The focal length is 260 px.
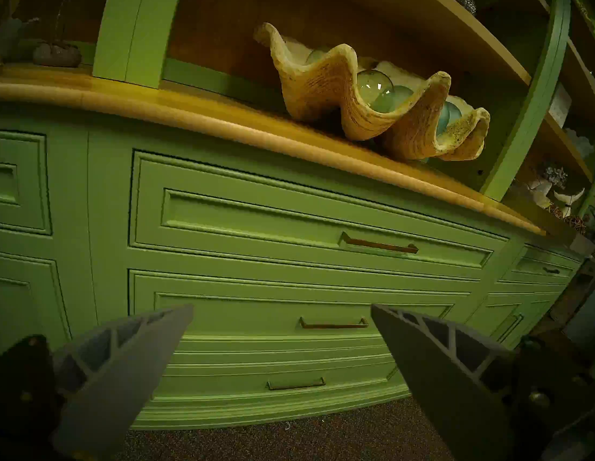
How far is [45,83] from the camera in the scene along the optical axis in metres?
0.207

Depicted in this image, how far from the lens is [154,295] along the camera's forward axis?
0.390 meters

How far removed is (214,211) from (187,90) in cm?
28.0

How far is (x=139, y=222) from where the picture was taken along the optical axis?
12.71 inches

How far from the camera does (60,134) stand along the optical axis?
0.789ft

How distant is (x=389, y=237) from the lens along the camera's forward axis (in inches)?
18.68

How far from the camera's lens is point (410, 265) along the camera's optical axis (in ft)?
1.760

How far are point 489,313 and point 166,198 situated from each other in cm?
101.0

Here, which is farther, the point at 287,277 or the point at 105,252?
the point at 287,277

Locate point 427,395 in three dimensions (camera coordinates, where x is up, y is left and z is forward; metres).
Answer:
(-0.050, -0.040, 0.073)

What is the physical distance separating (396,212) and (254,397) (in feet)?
1.905

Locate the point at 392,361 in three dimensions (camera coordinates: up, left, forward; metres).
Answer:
(-0.401, -0.294, 0.770)

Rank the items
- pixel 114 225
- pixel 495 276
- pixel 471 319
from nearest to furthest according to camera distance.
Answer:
pixel 114 225
pixel 495 276
pixel 471 319

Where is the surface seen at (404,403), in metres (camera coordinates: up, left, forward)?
(-0.666, -0.418, 0.931)

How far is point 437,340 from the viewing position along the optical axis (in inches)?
2.92

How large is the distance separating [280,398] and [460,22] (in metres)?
1.018

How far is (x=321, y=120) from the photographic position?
0.608 m

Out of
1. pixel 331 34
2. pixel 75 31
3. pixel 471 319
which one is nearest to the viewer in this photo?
pixel 75 31

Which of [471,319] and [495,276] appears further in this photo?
[471,319]

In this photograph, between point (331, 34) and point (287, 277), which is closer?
point (287, 277)

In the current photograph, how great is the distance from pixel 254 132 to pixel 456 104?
2.014 feet

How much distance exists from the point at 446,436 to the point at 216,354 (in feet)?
1.740

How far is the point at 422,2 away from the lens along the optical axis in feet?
1.513
